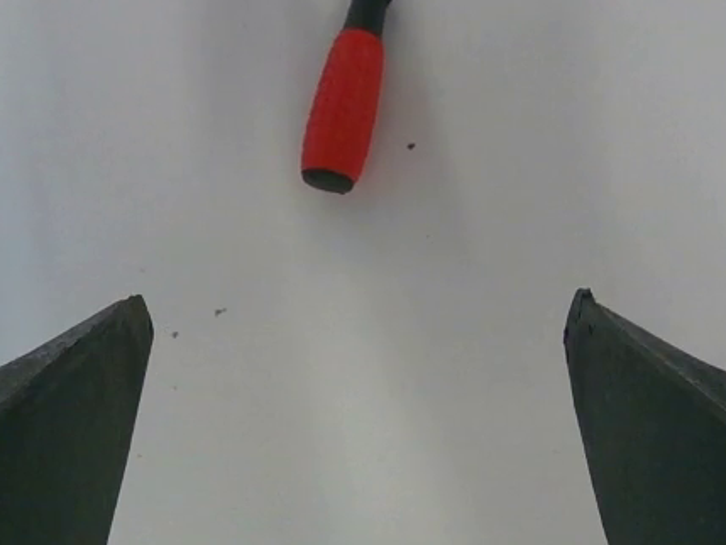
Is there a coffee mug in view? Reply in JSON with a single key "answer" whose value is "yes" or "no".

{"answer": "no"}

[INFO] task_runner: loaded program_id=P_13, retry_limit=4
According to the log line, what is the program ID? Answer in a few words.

P_13

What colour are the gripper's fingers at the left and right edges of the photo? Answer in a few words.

Dark grey or black

How far sideways must you move the gripper to be aligned with the small screwdriver at <344, 110>? (in cm)

Left by 0.5 cm

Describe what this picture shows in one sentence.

A red and black handle, partly cut off by the top of the frame, lies on a pale surface with a few dark specks, while two dark gripper fingers reach in from the sides.

